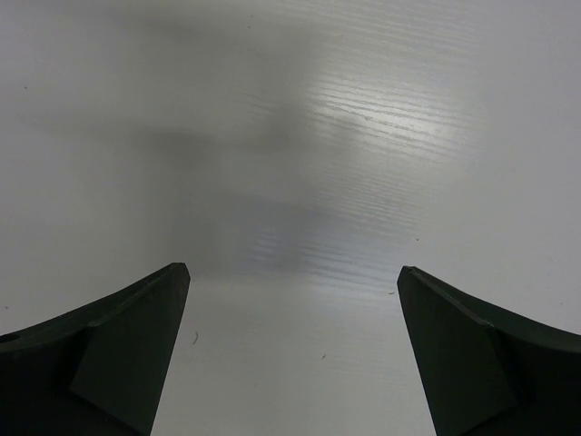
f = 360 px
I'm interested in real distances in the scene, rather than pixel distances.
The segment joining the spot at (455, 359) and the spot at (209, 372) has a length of 20.4cm.
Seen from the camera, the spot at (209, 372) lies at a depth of 25.5cm.
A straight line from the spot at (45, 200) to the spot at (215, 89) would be 12.2cm long.
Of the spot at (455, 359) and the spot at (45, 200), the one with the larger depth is the spot at (45, 200).
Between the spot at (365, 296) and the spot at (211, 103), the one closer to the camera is the spot at (211, 103).
